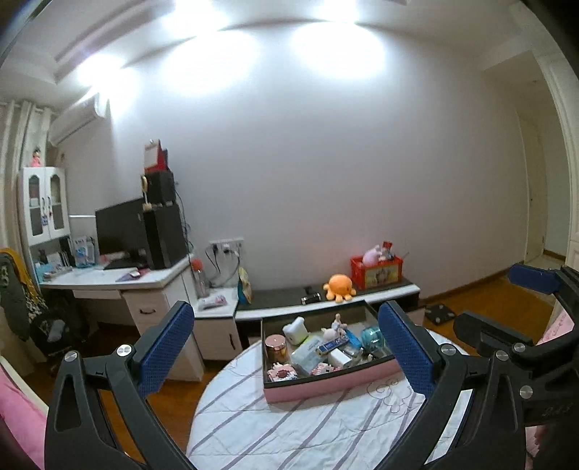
Q1. Give me the depth of the small figurine seen at [338, 323]. Give it in cm. Leave out the unit.
A1. 49

Q2. Depth of the monitor seen at [123, 231] from the viewer? Give it in cm. Leave out the unit.
A2. 129

Q3. Has the teal bottle seen at [373, 338] got more than 100 centimeters of space between it and the camera? Yes or no?
A3. no

Q4. What's the distance from my viewpoint to the copper tin seen at [277, 345]? Give it in cm. Leave out the unit.
A4. 42

